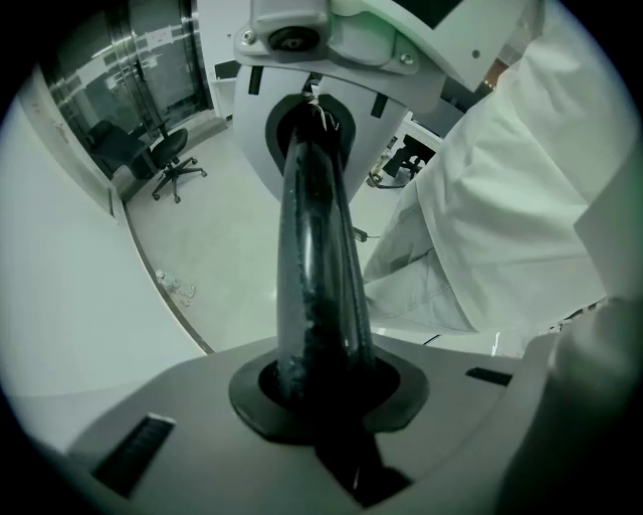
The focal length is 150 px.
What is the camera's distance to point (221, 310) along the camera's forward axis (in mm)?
870

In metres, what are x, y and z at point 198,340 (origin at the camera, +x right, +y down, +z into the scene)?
(-0.783, 0.534, 0.719)

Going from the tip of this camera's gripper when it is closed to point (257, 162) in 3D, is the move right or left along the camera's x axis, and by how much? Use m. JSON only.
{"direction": "left", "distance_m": 0.057}

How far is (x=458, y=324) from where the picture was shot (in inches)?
8.60

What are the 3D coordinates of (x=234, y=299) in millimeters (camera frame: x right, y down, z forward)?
(-597, 295, 917)

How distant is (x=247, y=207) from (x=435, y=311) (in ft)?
4.66

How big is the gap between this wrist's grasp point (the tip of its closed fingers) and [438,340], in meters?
1.46

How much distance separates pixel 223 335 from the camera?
81.0 cm

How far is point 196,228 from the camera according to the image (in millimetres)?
1058

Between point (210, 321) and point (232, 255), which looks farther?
point (232, 255)

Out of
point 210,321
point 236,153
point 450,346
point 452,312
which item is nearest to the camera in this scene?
point 452,312

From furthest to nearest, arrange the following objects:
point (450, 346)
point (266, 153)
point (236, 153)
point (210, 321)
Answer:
point (236, 153) > point (450, 346) > point (210, 321) > point (266, 153)

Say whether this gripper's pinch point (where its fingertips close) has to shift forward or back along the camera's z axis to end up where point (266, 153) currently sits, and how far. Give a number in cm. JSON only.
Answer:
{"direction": "back", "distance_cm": 2.0}

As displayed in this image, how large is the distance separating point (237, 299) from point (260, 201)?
85.7 cm

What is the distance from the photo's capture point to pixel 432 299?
25.7 centimetres

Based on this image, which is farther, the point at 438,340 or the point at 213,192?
the point at 213,192

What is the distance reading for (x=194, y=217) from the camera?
1.09 metres

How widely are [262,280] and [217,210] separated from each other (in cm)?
78.8

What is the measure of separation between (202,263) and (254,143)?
4.061 ft

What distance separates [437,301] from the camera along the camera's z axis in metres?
0.25

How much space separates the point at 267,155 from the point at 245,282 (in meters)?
1.05

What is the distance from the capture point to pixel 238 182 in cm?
133.0

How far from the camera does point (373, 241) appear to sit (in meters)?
1.27

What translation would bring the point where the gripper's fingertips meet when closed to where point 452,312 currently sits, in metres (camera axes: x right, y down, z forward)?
(0.234, 0.053, 0.114)

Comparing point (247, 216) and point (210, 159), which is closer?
point (247, 216)

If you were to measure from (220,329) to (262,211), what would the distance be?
38.00 inches

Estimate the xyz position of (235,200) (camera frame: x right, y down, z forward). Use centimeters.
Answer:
(-80.3, -50.3, 123.5)
